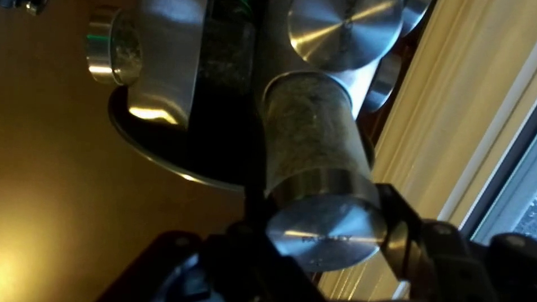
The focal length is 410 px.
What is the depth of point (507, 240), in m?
0.12
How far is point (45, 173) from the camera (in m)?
0.54
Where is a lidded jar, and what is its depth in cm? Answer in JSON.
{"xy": [346, 22], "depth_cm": 17.1}
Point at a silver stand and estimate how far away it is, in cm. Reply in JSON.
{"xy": [171, 34], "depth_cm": 20.0}
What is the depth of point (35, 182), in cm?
54.2
